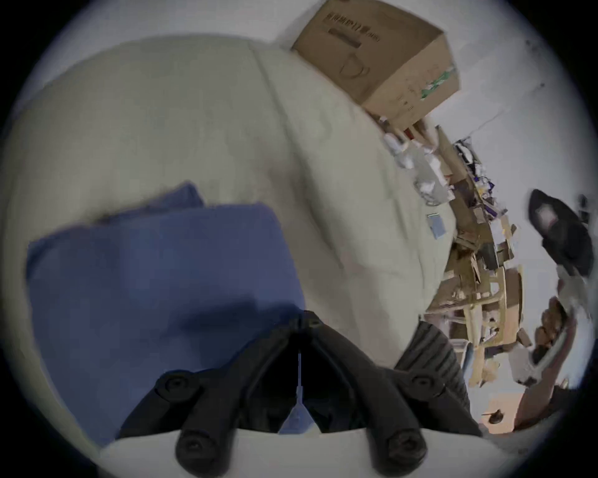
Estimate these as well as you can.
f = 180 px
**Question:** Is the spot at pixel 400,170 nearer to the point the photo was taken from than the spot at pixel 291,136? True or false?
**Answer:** False

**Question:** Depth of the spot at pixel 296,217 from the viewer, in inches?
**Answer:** 7.0in

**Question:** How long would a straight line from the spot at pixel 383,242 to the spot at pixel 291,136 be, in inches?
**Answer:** 8.1in

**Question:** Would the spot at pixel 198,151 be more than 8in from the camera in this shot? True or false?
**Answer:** False

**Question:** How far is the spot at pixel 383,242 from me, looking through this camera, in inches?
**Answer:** 9.7in

